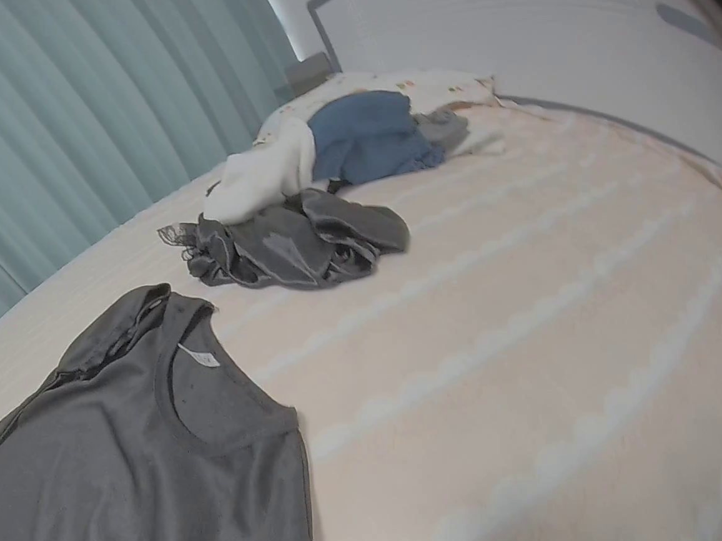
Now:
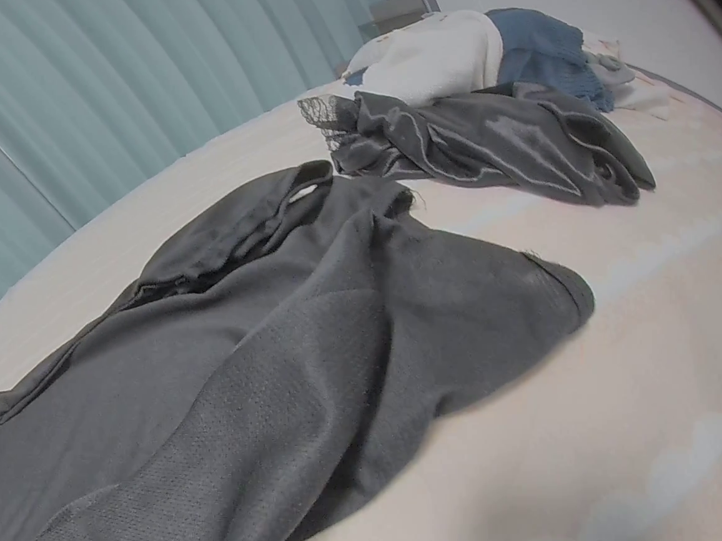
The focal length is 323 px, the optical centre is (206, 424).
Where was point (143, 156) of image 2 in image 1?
[86, 223]
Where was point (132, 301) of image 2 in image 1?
[53, 383]
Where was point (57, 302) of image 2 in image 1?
[8, 372]
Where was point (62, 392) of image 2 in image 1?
[12, 445]
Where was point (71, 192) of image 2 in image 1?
[21, 258]
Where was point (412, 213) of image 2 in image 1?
[210, 318]
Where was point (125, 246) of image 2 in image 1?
[59, 327]
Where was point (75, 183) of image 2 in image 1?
[25, 250]
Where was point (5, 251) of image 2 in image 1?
out of view
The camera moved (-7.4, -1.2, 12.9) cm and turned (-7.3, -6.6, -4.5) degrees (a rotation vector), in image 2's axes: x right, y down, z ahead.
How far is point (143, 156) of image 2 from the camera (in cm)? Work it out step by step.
Same point in image 1: (86, 223)
Lens distortion: too large to triangulate
Estimated depth ≈ 110.1 cm
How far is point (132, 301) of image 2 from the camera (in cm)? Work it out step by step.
Same point in image 1: (53, 383)
Lens distortion: too large to triangulate
Estimated depth ≈ 23.9 cm
